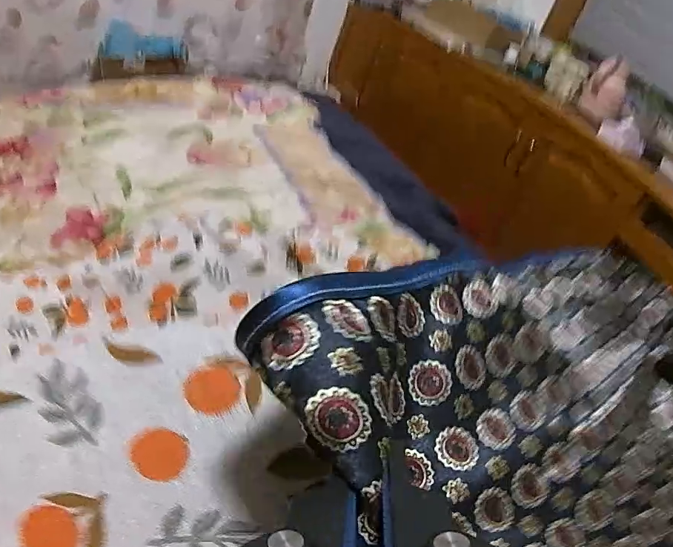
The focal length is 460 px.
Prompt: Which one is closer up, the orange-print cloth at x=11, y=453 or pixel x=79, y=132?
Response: The orange-print cloth at x=11, y=453, it seems.

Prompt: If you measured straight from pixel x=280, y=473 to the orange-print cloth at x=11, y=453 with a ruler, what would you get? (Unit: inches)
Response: Roughly 3.9 in.

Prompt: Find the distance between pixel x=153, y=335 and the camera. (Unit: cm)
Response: 17.7 cm from the camera.

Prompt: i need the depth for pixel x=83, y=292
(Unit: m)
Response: The camera is 0.446 m from pixel x=83, y=292.

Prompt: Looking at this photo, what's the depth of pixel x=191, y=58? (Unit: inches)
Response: 63.8 in, roughly.

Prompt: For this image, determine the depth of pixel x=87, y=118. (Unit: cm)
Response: Close to 85.3 cm.

